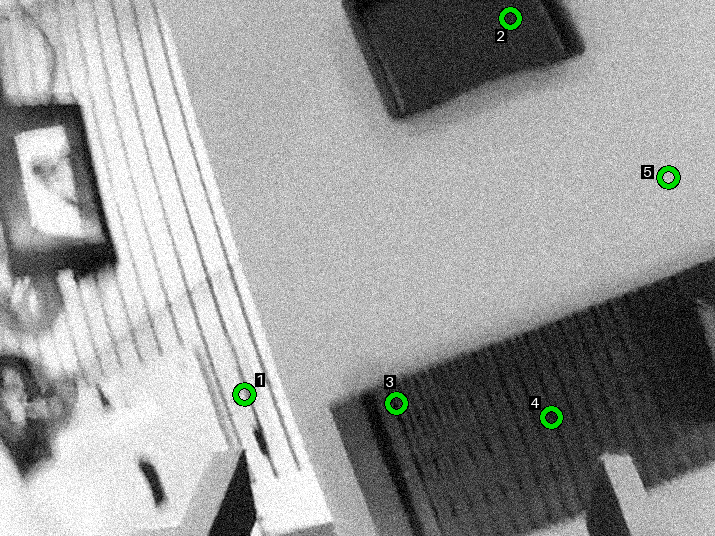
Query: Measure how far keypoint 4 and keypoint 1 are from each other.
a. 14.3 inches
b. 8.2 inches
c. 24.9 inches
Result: a
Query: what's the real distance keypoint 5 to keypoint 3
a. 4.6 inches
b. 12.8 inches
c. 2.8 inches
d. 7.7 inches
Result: b
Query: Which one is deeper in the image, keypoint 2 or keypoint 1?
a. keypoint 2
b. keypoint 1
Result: b
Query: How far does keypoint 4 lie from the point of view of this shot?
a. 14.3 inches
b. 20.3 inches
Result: b
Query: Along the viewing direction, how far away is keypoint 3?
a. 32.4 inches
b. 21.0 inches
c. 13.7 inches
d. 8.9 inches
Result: b
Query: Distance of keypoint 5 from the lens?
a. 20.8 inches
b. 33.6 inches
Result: a
